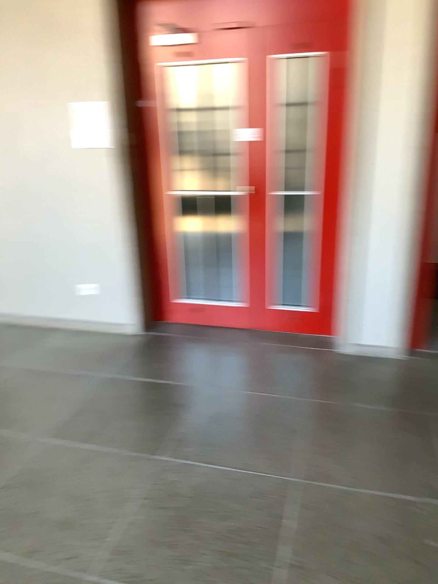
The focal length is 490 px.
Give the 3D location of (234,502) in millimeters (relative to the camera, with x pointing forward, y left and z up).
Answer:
(2090, -73, -931)

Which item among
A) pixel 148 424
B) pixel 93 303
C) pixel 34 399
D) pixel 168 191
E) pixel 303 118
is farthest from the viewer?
pixel 93 303

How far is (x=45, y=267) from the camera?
3.81 m

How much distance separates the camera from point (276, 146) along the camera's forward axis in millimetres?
3330

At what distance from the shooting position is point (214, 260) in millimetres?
3775

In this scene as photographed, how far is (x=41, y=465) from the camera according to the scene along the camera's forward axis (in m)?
2.35

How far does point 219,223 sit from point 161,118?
84cm

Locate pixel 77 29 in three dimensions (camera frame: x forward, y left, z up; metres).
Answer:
(3.29, 0.95, 1.74)

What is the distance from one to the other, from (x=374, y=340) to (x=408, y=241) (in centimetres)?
80

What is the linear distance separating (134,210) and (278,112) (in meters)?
1.26

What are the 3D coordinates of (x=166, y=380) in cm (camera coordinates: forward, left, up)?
(310, 33, -61)

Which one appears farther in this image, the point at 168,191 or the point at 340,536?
the point at 168,191

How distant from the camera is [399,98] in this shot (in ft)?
9.75

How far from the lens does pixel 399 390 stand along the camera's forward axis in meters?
2.88

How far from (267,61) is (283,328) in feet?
6.21

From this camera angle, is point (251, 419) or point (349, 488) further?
point (251, 419)

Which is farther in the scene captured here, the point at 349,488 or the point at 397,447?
the point at 397,447

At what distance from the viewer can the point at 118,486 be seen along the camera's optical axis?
2.20m

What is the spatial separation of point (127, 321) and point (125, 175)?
115 centimetres

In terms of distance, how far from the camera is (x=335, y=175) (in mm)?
3090

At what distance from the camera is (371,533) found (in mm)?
1905

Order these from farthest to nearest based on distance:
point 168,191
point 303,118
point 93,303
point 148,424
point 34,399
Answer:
point 93,303
point 168,191
point 303,118
point 34,399
point 148,424

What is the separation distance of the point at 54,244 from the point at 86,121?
3.19 feet
